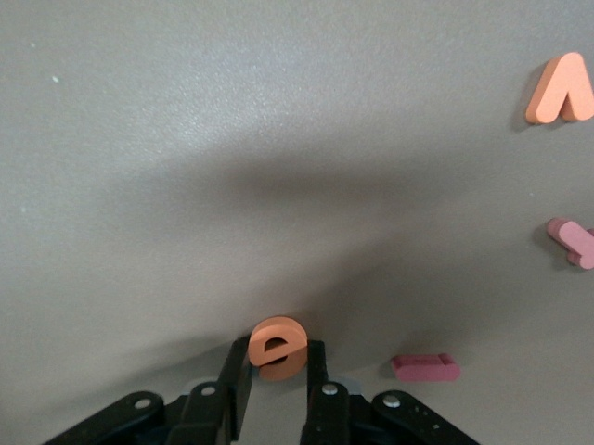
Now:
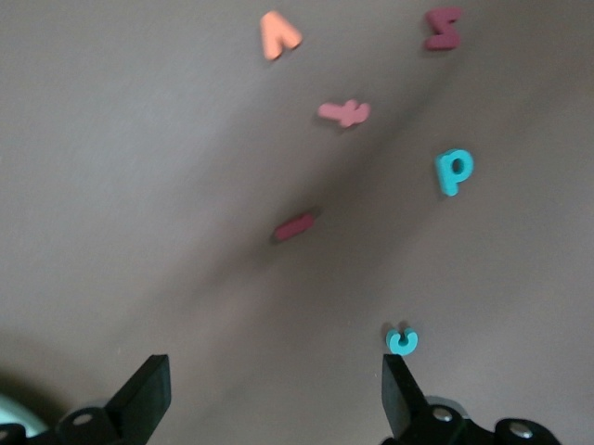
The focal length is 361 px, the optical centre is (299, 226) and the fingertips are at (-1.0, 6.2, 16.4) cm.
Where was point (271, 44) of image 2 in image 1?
[546, 101]
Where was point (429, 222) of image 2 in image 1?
out of view
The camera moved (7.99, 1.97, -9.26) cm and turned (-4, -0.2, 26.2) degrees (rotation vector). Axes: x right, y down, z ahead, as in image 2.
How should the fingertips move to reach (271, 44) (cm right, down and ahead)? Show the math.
In image 1: (546, 101)
Lens distortion: small
With the camera's turn undone = (546, 101) rotated by (4, 0.2, -26.2) degrees = (468, -29)
Disparity in x = 468 - 271 = 197 px
Pixels from centre = 468 - 299 = 169 px
Depth = (focal length * move right - pixels from centre * move ahead) / disparity = (361 * 7.99 - 169 * (-9.26)) / 197 = (2884.39 - (-1564.94)) / 197 = 4449.33 / 197 = 22.6 cm
Right of the camera = (x - centre x) * depth / focal length = (271 - 299) * 22.6 / 361 = -1.8 cm
Down from the camera = (y - centre y) * depth / focal length = (44 - 226) * 22.6 / 361 = -11.4 cm
Offset = (right, down, depth) - fingertips = (-1.8, -11.4, 22.6) - (-1.0, 6.2, 16.4) = (-0.8, -17.6, 6.2) cm
If I closed now, would that point be between the fingertips? no
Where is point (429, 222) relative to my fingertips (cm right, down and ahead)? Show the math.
In image 1: out of view, so can't triangulate
Estimated depth ≈ 27.7 cm
Right of the camera = (x - centre x) * depth / focal length = (429 - 299) * 27.7 / 361 = 10.0 cm
Down from the camera = (y - centre y) * depth / focal length = (222 - 226) * 27.7 / 361 = -0.3 cm
Offset = (right, down, depth) - fingertips = (10.0, -0.3, 27.7) - (-1.0, 6.2, 16.4) = (11.0, -6.5, 11.3) cm
If I closed now, would that point be between the fingertips? no
